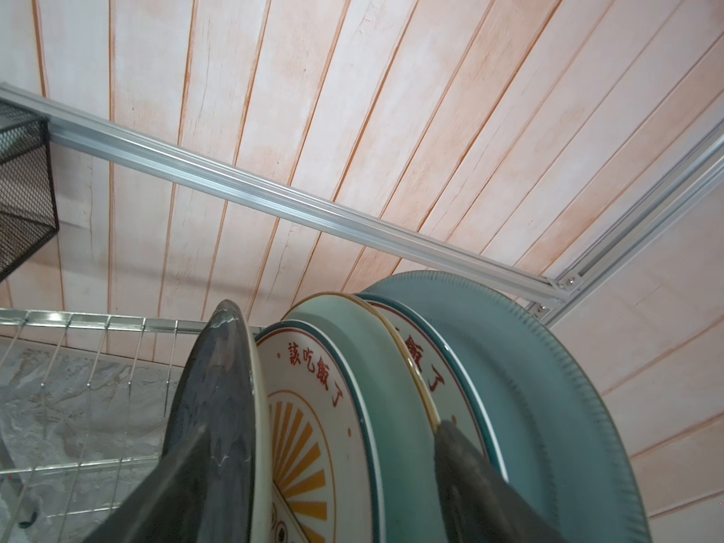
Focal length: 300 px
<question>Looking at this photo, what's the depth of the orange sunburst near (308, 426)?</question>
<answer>That's 15.8 centimetres.</answer>
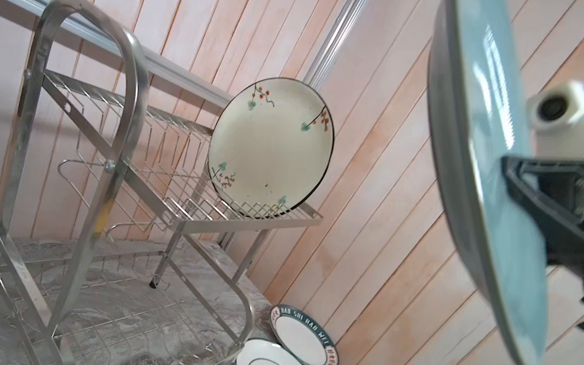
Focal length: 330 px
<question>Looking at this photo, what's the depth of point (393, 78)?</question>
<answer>That's 88.6 centimetres.</answer>
